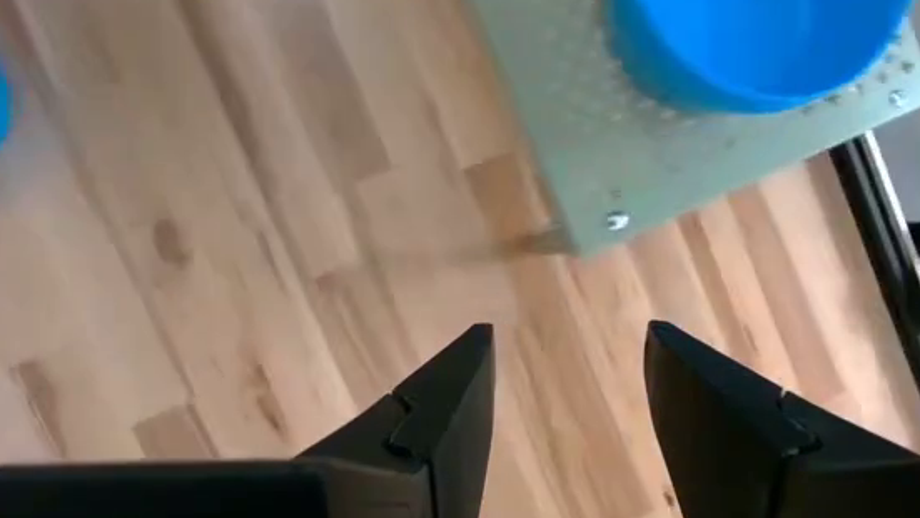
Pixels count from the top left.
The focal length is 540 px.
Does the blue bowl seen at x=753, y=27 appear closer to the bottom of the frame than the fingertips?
No.
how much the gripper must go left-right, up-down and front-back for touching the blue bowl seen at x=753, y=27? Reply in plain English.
The fingertips need to go 99 mm right, 65 mm up and 180 mm forward.
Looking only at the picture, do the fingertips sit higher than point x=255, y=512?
Yes.
